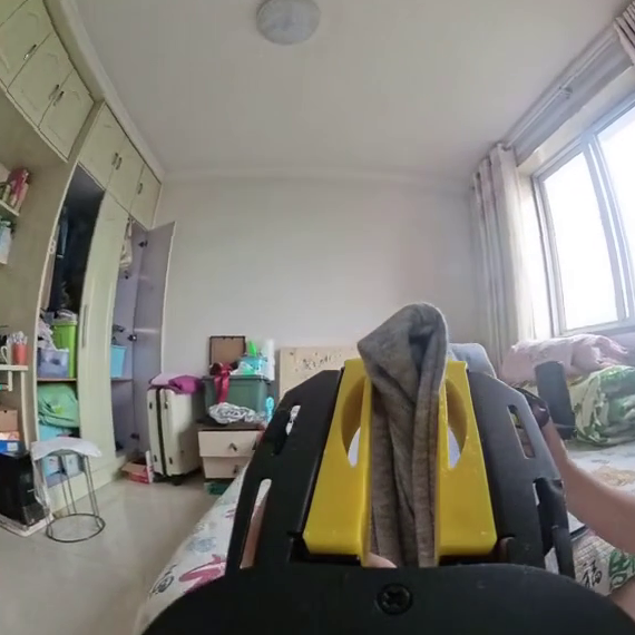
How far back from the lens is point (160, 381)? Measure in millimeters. 3208 mm
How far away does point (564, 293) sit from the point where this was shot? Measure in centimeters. 257.2 cm
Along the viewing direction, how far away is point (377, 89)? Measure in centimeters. 288.4 cm
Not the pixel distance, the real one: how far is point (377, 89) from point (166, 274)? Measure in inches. 132.8 in
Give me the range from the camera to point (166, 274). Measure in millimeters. 4102 mm
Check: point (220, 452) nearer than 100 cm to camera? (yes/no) no
